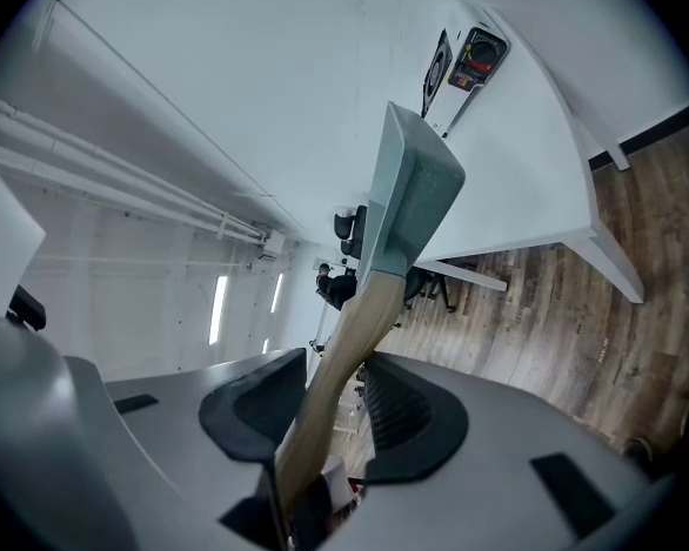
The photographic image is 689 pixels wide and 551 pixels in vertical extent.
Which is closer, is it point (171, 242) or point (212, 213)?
point (212, 213)

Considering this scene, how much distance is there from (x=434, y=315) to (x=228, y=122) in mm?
2347

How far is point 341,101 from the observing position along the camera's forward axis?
22.77 inches

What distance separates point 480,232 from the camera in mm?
250

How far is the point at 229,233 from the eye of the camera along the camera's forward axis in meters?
2.390

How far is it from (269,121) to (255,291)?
512.1cm

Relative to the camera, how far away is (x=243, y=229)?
9.026ft

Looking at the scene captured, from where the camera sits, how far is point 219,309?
8.685 feet

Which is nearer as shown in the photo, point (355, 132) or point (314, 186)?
point (355, 132)

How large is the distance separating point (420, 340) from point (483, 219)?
1.952 metres

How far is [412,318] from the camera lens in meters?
2.281

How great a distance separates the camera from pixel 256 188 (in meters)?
1.951

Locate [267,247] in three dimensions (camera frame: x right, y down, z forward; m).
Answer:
(-1.823, -0.660, 3.966)

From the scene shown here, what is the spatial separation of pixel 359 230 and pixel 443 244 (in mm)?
1488

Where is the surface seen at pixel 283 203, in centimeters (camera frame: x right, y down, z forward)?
(-89.1, -105.7, 242.3)

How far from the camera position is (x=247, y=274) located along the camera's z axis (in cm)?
450.1

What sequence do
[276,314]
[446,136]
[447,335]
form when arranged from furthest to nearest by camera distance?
1. [276,314]
2. [447,335]
3. [446,136]

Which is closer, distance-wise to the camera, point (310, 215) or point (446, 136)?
point (446, 136)

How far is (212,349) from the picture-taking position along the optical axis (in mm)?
3605

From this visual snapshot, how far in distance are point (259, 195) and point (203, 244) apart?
5.734ft

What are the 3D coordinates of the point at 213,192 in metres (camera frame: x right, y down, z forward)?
(-2.119, -1.338, 2.297)

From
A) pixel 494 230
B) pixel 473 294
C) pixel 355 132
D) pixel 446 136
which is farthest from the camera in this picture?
pixel 473 294

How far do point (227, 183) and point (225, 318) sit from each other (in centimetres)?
344.7
